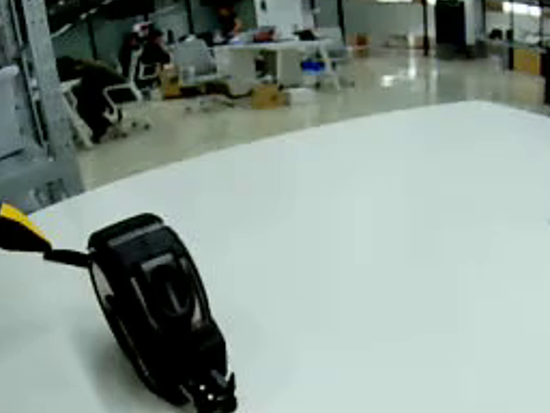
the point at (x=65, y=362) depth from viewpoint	25.0 cm
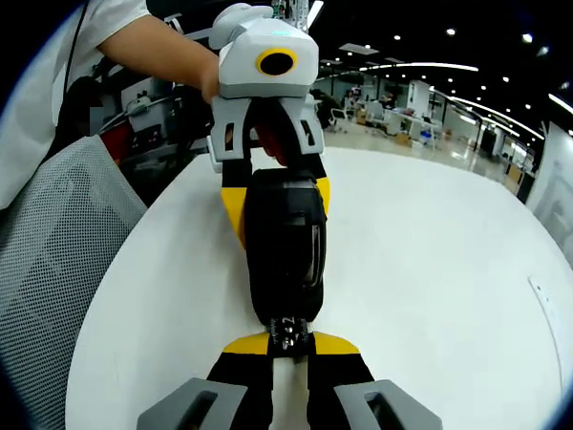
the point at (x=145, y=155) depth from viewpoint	103.4 cm
